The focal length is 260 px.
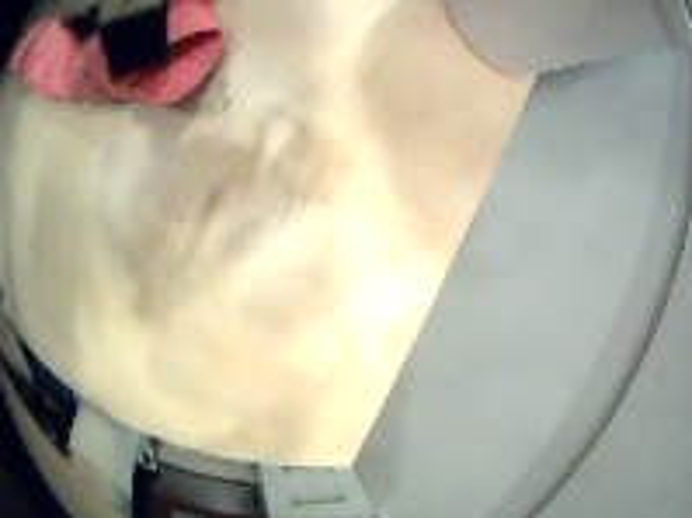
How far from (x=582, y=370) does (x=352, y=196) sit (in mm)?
628

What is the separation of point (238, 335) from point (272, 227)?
4.06 inches

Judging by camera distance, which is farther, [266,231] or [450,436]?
[450,436]

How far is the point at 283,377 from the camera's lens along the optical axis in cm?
26.3

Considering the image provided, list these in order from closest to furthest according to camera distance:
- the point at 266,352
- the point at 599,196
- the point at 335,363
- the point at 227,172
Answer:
1. the point at 227,172
2. the point at 266,352
3. the point at 335,363
4. the point at 599,196

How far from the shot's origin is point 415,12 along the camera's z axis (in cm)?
18.0

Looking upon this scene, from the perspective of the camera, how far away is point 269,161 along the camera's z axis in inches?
8.06

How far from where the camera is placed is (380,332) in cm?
27.5

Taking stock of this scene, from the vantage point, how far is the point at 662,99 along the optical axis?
0.840 feet

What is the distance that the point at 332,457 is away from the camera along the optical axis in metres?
0.315

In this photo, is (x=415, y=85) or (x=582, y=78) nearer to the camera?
(x=415, y=85)

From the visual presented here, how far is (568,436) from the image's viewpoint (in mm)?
388

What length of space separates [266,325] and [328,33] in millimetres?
256

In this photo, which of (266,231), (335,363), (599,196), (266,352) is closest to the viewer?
(266,231)

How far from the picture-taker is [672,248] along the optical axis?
0.253 metres

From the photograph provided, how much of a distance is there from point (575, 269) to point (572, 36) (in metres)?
0.585

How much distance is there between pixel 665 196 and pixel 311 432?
32.29 inches

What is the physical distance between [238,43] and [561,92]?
1.062m

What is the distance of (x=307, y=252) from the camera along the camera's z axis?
234 mm

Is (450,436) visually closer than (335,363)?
No

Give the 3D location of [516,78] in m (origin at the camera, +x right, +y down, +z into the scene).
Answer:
(0.189, -0.221, 0.220)

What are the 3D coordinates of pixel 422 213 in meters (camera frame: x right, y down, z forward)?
(0.074, -0.044, 0.247)

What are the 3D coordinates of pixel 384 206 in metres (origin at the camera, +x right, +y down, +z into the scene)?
(0.033, -0.048, 0.237)
